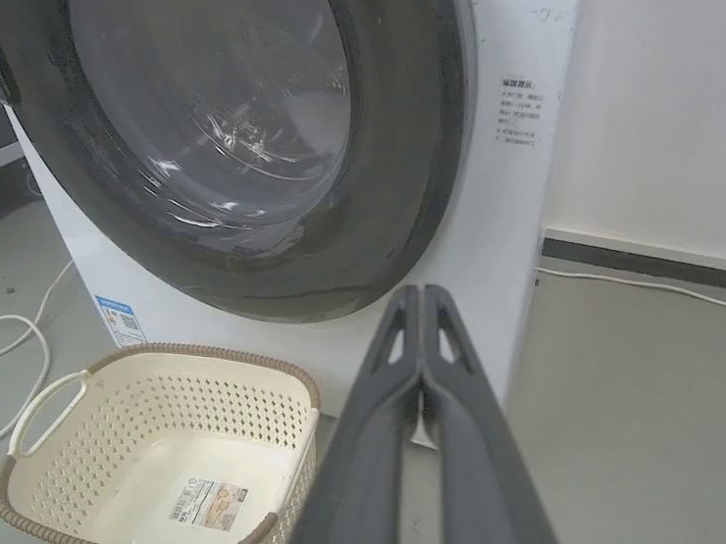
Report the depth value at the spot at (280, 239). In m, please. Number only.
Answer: 0.463
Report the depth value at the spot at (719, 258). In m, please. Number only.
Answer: 0.831
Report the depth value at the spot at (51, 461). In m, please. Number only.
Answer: 0.553
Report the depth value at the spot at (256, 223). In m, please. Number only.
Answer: 0.510
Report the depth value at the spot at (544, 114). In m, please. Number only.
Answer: 0.327
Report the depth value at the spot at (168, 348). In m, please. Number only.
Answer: 0.624
